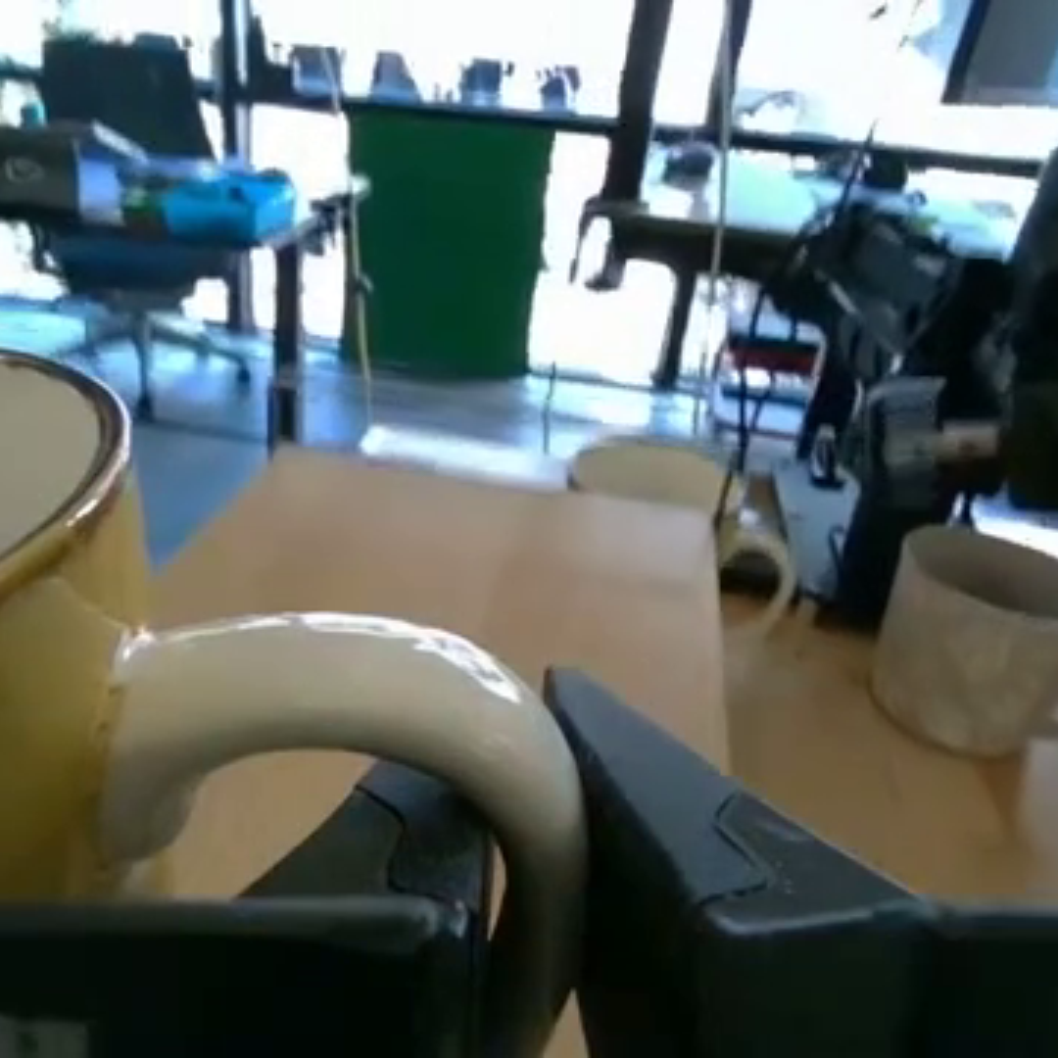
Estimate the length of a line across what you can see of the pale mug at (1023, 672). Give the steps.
Actual span ≈ 11.1 cm
Endpoints: (1001, 754), (1055, 558)
Span in pixels = √((1055 − 1001)² + (754 − 558)²) = 203 px
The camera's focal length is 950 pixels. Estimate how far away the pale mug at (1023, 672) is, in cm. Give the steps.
Distance = focal length × actual span ÷ span in pixels = 950 × 11.1 ÷ 203 = 51.9 cm
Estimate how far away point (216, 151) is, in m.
3.154
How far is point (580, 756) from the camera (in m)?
0.083
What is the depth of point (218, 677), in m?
0.079
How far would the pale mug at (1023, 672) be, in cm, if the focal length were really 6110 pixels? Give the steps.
Distance = focal length × actual span ÷ span in pixels = 6110 × 11.1 ÷ 203 = 334.1 cm
